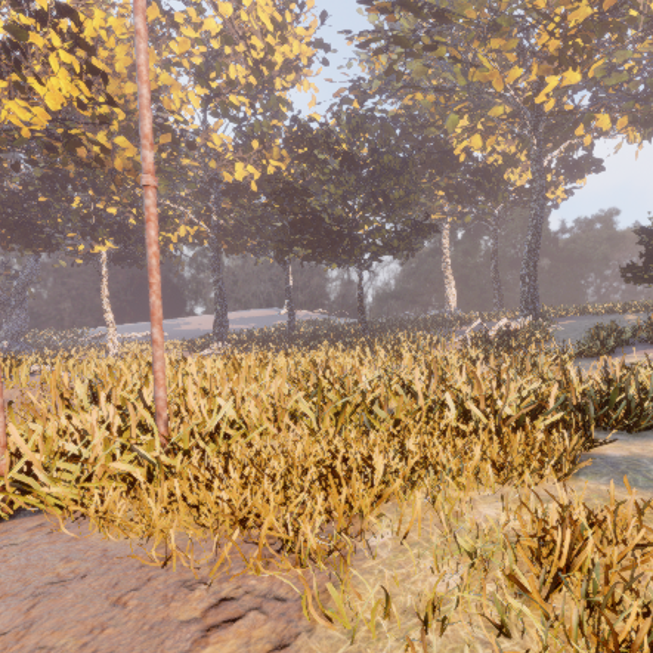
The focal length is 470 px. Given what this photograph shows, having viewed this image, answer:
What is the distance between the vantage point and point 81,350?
54015 millimetres

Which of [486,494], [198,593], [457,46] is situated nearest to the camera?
[198,593]

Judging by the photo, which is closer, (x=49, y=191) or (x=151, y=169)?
(x=151, y=169)

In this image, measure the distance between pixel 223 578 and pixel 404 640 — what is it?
1805 millimetres

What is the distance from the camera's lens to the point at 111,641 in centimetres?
321

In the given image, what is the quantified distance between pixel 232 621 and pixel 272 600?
31 centimetres

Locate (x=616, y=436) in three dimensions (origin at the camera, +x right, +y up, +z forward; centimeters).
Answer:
(470, -178, 697)

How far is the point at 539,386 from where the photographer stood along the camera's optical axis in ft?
33.7

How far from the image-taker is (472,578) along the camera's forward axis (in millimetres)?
3158

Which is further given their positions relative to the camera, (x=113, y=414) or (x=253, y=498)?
(x=113, y=414)

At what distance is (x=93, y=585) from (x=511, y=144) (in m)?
49.1

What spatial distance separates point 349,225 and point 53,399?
33131 millimetres

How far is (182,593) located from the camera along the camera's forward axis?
12.1ft

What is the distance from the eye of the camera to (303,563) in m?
3.81

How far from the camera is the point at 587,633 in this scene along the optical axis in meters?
2.44

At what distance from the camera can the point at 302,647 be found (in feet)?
9.37

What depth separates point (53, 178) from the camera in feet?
141

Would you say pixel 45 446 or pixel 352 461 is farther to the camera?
pixel 45 446

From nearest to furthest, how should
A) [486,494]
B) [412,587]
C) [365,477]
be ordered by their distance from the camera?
[412,587] → [486,494] → [365,477]

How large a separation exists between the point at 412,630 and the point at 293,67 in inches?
2352

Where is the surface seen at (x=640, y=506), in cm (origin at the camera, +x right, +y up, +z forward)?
(304, -173, 408)

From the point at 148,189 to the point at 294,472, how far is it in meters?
4.24

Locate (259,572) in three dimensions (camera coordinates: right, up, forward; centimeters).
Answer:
(-53, -200, 371)
